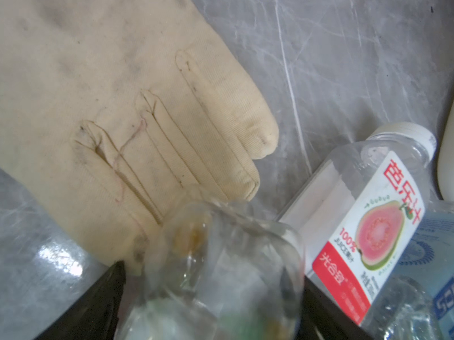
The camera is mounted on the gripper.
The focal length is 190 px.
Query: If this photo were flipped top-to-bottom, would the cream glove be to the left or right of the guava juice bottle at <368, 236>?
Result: left
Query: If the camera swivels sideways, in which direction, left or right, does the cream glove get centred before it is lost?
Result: left
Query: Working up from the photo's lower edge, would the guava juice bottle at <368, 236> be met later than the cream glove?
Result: no
